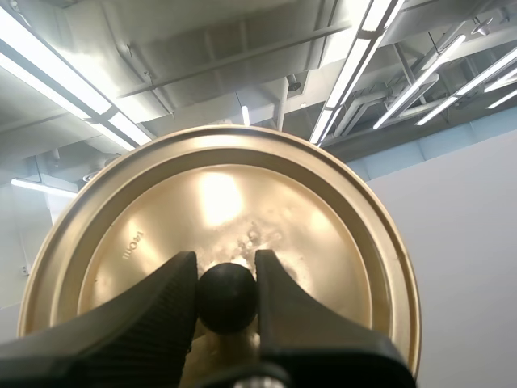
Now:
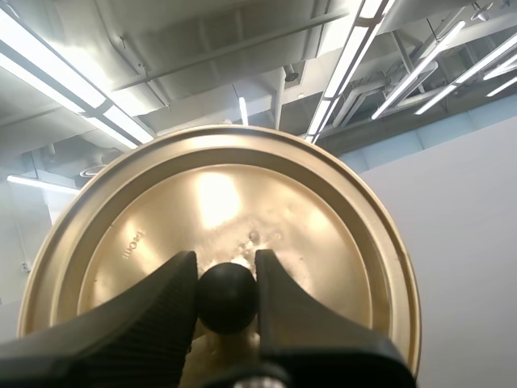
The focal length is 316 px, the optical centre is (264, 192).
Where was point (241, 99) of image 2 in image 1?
[244, 107]
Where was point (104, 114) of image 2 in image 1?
[109, 120]
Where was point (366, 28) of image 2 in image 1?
[368, 41]
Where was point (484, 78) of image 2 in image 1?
[485, 90]
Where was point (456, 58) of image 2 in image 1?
[457, 70]
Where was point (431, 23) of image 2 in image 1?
[433, 36]
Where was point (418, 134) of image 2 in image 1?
[420, 145]
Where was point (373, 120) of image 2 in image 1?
[375, 130]
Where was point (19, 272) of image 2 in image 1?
[19, 276]
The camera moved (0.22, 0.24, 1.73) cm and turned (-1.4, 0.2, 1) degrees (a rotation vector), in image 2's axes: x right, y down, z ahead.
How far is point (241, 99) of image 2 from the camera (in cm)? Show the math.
Match in image 1: (244, 107)
Lens distortion: small
With the camera's turn undone = (244, 107) rotated by (1.4, -0.2, -1) degrees = (241, 99)
Shift in x = 241 - 241 = 0 px, too small to triangulate
Depth by eye ~ 305.9 cm
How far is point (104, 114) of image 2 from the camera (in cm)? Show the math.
Match in image 1: (109, 120)
Lens distortion: small
With the camera's turn undone = (109, 120) rotated by (1.4, -0.2, -1) degrees = (105, 114)
Shift in x = 105 - 104 = 1 px, too small to triangulate
Depth by eye ~ 216.7 cm
